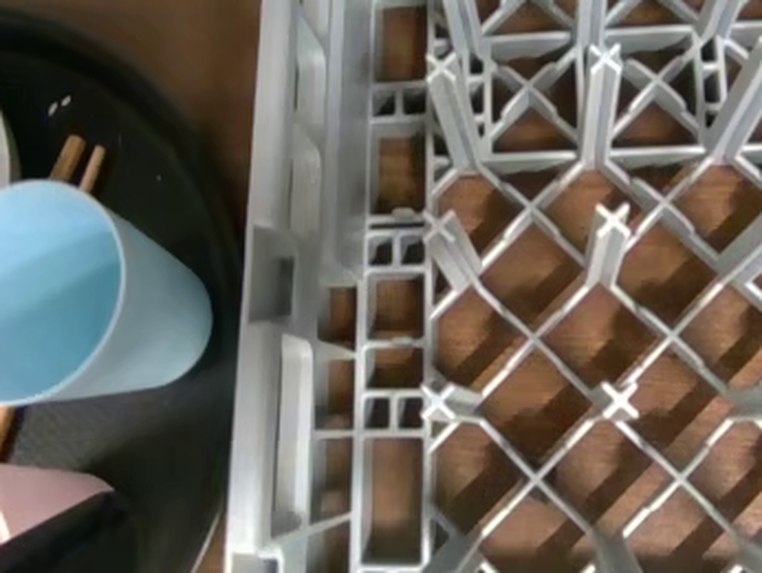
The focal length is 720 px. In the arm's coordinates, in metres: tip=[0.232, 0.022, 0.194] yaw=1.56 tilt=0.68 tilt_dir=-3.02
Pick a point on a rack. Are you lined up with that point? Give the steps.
Rack: at (703, 208)
Going straight down, the gripper lands at: (526, 481)
Gap right in the picture ≈ 0.076 m
Gap up in the picture ≈ 0.113 m
Picture right, in the arm's axes = (cos(yaw), sin(yaw)) = (cos(1.56), sin(1.56)) = (0.011, 1.000)
Picture up, in the arm's axes = (-sin(yaw), cos(yaw)) = (-1.000, 0.011)
Move = gap right * picture right + gap up * picture up = 0.076 * (0.011, 1.000) + 0.113 * (-1.000, 0.011) = (-0.112, 0.077) m
New position = tip + move = (0.232, 0.022) + (-0.112, 0.077) = (0.120, 0.099) m
Length of the move = sqrt((-0.112)^2 + 0.077^2) = 0.136 m
Lined up (within 0.02 m)? 0.136 >= 0.02, so no
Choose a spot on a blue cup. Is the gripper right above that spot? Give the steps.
Blue cup: at (45, 296)
Going straight down, the gripper lands at: (526, 481)
Gap right in the picture ≈ -0.194 m
Gap up in the picture ≈ 0.069 m
Picture right, in the arm's axes = (cos(yaw), sin(yaw)) = (cos(1.56), sin(1.56)) = (0.011, 1.000)
Picture up, in the arm's axes = (-sin(yaw), cos(yaw)) = (-1.000, 0.011)
Move = gap right * picture right + gap up * picture up = -0.194 * (0.011, 1.000) + 0.069 * (-1.000, 0.011) = (-0.071, -0.193) m
New position = tip + move = (0.232, 0.022) + (-0.071, -0.193) = (0.161, -0.171) m
Length of the move = sqrt((-0.071)^2 + (-0.193)^2) = 0.206 m
Lined up (within 0.02 m)? 0.206 >= 0.02, so no
